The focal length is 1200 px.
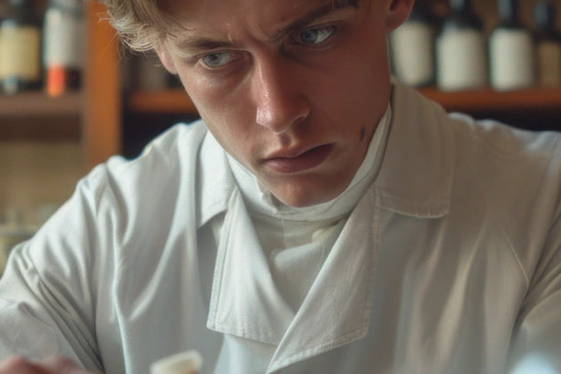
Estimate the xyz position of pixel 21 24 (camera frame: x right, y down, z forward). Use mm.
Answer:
(-504, -316, 2304)

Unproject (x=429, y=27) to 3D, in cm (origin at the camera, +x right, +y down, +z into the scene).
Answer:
(29, -31, 236)

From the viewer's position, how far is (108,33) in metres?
2.24

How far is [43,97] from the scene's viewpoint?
225 cm

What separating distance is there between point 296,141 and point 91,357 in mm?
418

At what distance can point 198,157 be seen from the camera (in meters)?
1.46

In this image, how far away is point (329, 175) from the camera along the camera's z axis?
122 centimetres

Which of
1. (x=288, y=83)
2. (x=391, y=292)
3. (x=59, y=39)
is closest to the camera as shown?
(x=288, y=83)

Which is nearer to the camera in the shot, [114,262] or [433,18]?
[114,262]

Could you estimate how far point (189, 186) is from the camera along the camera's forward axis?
1424mm

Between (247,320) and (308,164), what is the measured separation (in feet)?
0.68

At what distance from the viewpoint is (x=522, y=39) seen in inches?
91.4

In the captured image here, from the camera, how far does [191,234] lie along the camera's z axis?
1.38 meters

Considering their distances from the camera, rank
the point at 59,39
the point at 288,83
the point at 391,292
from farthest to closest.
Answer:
the point at 59,39 → the point at 391,292 → the point at 288,83

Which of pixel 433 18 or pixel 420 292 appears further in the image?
pixel 433 18

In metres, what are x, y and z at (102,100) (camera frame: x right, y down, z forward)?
(-0.33, -0.16, 2.23)

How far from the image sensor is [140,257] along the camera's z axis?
1375mm

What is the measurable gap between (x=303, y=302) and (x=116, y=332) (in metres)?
0.23

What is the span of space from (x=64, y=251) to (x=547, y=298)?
1.79 feet

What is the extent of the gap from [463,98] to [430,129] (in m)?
0.87

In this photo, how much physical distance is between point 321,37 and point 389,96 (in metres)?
0.24

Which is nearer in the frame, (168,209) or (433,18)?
(168,209)

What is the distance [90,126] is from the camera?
7.28ft
